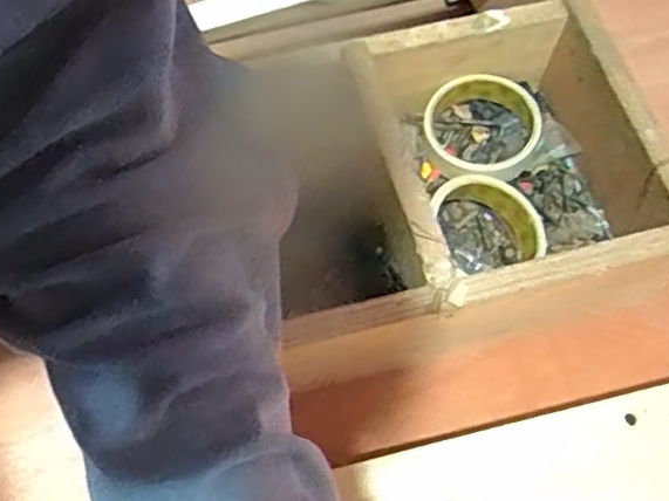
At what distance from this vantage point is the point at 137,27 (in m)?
0.210

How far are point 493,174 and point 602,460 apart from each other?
0.688ft

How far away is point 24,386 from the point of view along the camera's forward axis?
1.728 feet

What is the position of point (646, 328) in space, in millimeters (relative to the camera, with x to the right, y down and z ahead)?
(230, 58, 570)

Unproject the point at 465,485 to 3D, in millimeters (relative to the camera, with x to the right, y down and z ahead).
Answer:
(83, 149, 487)

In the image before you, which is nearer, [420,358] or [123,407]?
[123,407]

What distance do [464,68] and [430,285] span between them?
211 mm

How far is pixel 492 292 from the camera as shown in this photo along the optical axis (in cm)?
46.5

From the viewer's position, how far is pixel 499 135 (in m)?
0.613

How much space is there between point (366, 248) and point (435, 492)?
0.168 m

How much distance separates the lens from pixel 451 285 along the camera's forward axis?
463 mm

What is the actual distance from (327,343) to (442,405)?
14.5 cm

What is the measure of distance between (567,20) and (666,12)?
175mm

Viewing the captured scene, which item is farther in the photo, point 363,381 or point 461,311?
point 363,381

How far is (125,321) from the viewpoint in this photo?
21.7 cm

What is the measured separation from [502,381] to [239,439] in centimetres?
37.9

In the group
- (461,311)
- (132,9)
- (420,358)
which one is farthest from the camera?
(420,358)

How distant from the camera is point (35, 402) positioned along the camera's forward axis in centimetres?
52.4

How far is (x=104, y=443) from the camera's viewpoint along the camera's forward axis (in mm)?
223

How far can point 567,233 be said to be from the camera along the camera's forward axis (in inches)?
22.50

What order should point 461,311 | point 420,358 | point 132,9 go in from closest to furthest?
point 132,9, point 461,311, point 420,358

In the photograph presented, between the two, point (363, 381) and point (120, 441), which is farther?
point (363, 381)

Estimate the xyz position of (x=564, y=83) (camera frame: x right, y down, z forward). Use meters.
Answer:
(0.177, -0.129, 0.595)
